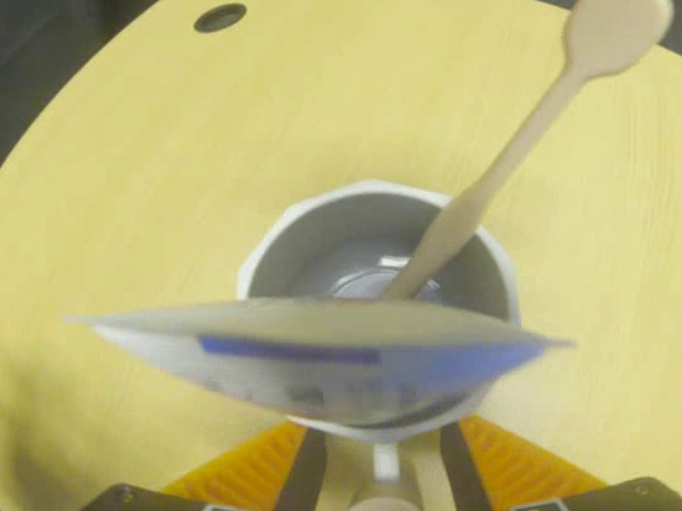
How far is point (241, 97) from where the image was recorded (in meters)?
0.258

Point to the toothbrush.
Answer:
[531, 125]

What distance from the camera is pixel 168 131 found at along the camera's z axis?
25.7cm

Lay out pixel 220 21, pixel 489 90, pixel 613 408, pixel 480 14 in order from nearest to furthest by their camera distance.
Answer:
1. pixel 613 408
2. pixel 489 90
3. pixel 480 14
4. pixel 220 21

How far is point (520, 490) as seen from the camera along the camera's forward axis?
0.261 feet

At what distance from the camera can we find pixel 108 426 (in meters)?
0.193

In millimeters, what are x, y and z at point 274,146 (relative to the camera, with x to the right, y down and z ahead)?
(-43, -76, 240)

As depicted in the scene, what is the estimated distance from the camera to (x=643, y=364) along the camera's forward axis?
6.58 inches

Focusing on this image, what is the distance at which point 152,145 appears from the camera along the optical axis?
254 mm

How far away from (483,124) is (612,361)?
0.590ft

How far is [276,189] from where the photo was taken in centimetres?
22.9

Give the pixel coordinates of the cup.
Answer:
[333,249]

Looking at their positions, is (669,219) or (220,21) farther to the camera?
(220,21)

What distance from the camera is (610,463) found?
0.497 feet

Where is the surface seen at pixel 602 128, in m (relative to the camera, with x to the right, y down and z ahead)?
(0.177, -0.098, 0.217)

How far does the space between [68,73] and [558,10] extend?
2.704ft

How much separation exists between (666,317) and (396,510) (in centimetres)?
19.7

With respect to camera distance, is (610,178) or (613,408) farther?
(610,178)

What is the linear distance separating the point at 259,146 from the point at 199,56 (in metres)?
0.137
